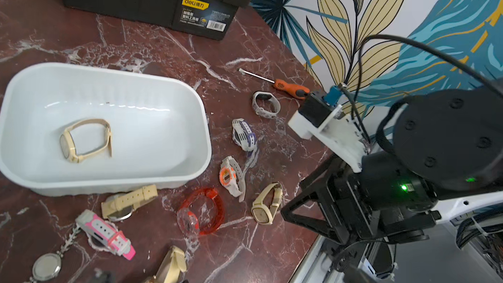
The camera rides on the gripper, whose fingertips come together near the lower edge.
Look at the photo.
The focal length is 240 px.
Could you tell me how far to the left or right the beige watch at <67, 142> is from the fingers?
left by 20.8 cm
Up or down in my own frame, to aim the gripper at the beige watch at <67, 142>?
down
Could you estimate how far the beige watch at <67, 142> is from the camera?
30.8 cm
